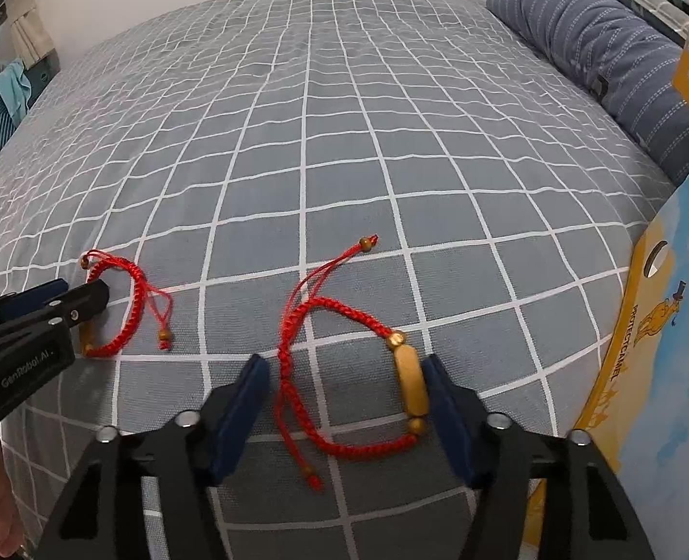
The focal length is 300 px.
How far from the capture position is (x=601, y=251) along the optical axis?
14.2 cm

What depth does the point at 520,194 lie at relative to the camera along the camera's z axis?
16.6 cm

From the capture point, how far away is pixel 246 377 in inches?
3.61

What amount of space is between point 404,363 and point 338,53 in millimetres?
398

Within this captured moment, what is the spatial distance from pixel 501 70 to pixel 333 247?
435mm

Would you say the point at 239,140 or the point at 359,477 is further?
the point at 239,140

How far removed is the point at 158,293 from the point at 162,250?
29 millimetres

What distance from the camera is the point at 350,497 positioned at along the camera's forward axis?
0.286 ft

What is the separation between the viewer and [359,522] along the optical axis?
0.270 feet

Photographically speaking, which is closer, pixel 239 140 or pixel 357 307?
pixel 357 307

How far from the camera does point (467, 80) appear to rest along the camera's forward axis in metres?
0.28

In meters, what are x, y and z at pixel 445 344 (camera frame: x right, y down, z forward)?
(0.042, 0.027, 0.117)

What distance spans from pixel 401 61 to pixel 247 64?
20.3 centimetres

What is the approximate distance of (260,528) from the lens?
0.08 m

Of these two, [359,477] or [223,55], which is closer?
[359,477]

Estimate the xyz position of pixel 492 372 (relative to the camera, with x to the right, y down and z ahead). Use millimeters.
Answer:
(62, 39, 110)

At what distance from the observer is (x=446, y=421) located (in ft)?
0.27

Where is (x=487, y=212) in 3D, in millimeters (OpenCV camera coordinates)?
(83, -39, 156)

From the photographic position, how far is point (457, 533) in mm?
78

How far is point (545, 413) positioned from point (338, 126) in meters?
0.22

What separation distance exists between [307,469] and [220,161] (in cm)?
19.2

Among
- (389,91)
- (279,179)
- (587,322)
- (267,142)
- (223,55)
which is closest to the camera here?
(587,322)

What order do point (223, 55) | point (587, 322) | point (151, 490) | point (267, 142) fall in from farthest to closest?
1. point (223, 55)
2. point (267, 142)
3. point (587, 322)
4. point (151, 490)
